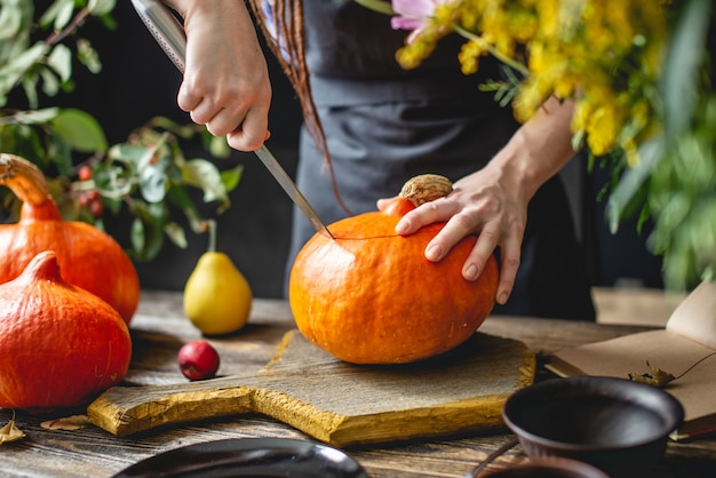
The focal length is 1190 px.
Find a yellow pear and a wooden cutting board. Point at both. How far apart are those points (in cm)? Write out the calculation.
Yellow pear: at (216, 294), depth ≈ 135.5 cm
Wooden cutting board: at (341, 392), depth ≈ 110.1 cm
Gap in the image plane ≈ 16.5 cm
Depth gap = 135.5 - 110.1 = 25.4 cm
Straight-line distance = √(gap in the image plane² + depth gap²) = √(16.5² + 25.4²) = 30.3 cm
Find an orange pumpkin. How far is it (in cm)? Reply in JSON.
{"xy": [386, 289], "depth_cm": 111.3}
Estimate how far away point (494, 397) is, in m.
1.070
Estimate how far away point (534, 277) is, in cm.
147.5
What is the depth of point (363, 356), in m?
1.136
